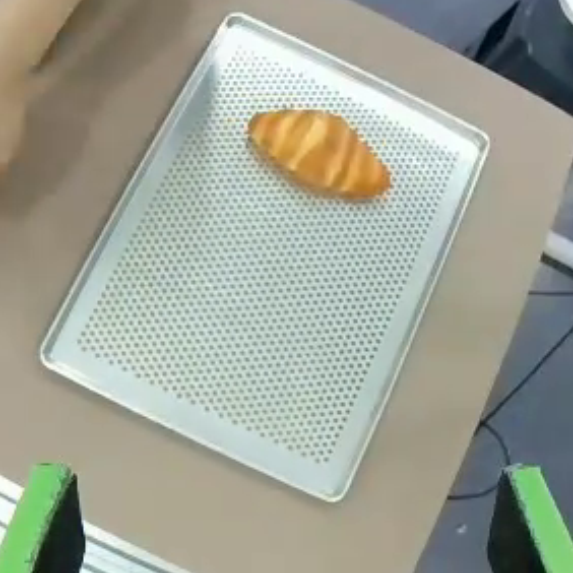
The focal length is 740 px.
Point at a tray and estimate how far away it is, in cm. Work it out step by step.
Pixel: (226, 301)
Endpoints: (186, 435), (362, 71)
Size in the image = √((362 − 186)² + (435 − 71)²) = 404 px
Actual size ≈ 40.5 cm
Distance = focal length × actual size / size in the image = 740 × 40.5 / 404 = 74.2 cm
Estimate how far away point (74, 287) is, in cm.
66.5
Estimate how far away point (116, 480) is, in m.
0.639
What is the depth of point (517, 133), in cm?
76.3
